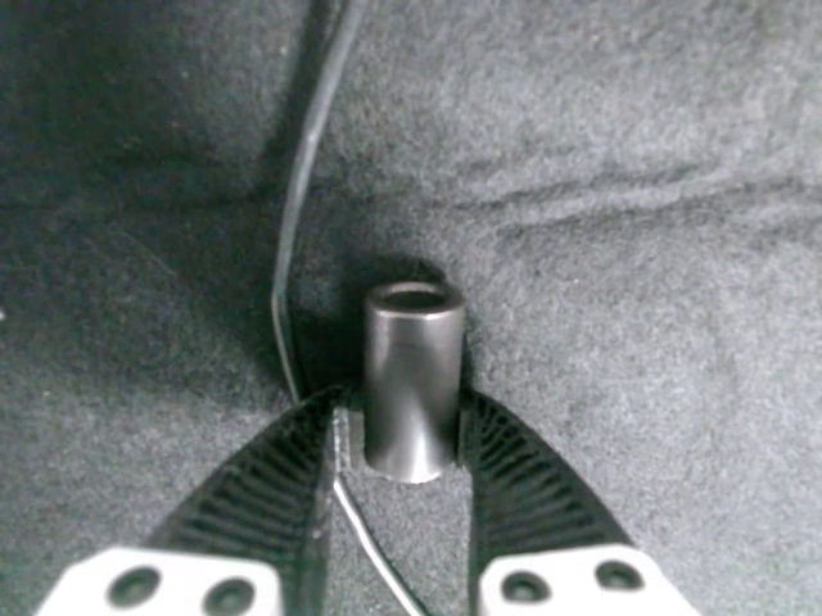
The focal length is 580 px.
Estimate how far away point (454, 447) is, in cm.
12.9
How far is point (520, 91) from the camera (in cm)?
13.2
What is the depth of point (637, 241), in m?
0.143
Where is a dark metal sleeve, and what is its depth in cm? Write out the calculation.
Position in the image: (411, 372)
Edges: (364, 382), (460, 382)
Apparent size = 460 - 364 = 96 px
Actual size ≈ 2.1 cm
Distance from the camera = focal length × actual size / apparent size = 580 × 2.1 / 96 = 12.7 cm
